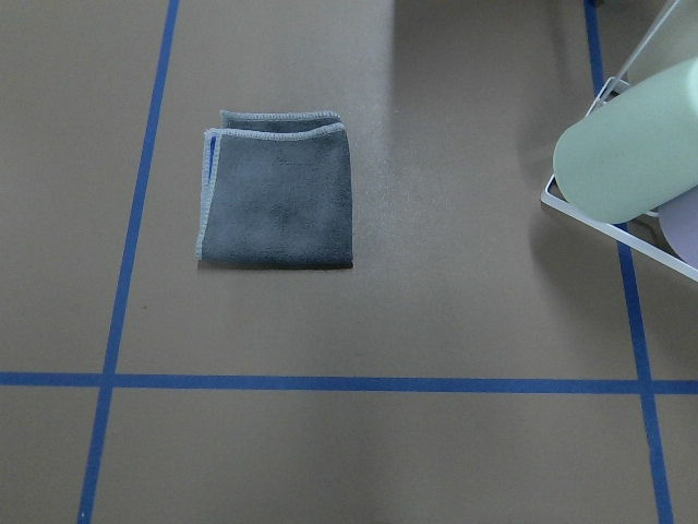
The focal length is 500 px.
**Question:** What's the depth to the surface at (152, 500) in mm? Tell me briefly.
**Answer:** 355mm, roughly.

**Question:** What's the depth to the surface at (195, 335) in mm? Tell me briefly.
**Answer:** 389mm, roughly.

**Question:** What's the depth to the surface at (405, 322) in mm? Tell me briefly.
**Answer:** 386mm, roughly.

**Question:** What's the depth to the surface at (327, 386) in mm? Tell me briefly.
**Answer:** 374mm, roughly.

